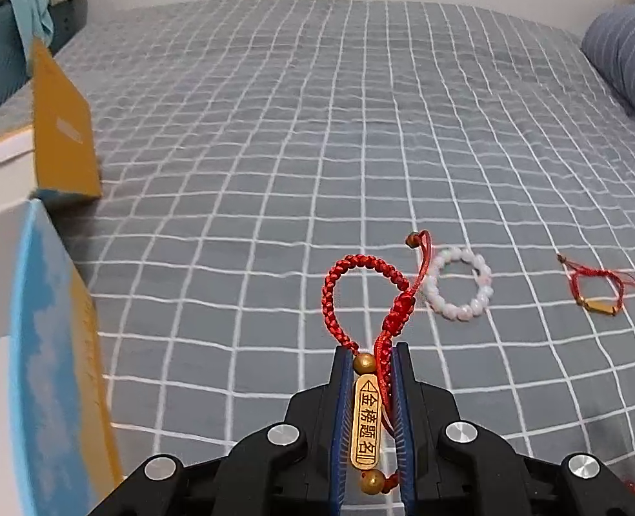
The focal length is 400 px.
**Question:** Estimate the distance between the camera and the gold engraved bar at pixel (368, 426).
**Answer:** 10.6 centimeters

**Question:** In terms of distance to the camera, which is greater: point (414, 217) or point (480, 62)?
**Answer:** Point (480, 62)

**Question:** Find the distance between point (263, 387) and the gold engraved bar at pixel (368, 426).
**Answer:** 16.8 centimeters

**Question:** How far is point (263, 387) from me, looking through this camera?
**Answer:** 26.1 centimeters

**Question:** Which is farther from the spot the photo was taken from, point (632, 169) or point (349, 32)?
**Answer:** Point (349, 32)

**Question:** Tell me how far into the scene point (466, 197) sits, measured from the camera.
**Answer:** 41.3 centimeters

